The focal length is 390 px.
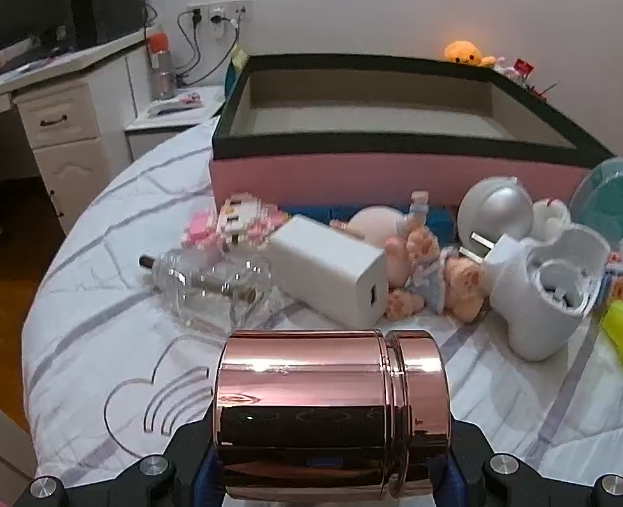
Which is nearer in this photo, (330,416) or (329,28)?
(330,416)

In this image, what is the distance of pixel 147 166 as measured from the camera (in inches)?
11.94

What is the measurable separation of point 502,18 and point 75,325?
1.557m

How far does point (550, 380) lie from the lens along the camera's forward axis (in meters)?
0.146

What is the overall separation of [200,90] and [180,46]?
21.5 cm

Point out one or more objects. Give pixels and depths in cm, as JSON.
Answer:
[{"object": "copper canister", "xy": [330, 417], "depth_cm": 7.8}, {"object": "box", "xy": [397, 148], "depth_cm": 21.4}]

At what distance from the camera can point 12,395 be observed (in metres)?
0.852

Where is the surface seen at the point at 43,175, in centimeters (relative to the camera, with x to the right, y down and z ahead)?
(-89.5, -27.9, 107.8)

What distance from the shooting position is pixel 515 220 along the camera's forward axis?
183 millimetres

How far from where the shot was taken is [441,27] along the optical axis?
3.936 feet

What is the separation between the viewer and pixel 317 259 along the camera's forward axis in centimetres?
16.1

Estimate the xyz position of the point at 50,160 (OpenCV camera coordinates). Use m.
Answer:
(-0.842, -0.318, 1.045)

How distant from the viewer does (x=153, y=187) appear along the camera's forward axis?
27.3cm

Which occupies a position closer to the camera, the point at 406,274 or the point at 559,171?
the point at 406,274

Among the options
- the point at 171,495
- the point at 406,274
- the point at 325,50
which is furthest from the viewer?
the point at 325,50

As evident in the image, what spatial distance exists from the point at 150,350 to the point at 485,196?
0.180 m

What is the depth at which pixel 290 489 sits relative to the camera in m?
0.078

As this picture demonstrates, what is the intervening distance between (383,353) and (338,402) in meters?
0.016
